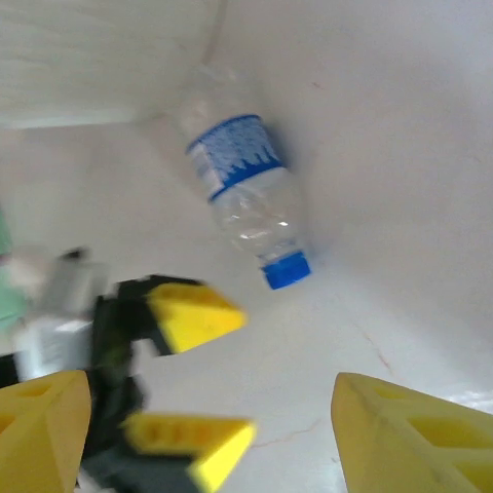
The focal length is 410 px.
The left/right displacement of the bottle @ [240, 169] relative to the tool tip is 2.0 cm to the right.
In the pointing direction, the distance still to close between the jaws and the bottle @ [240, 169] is 19.3 cm.
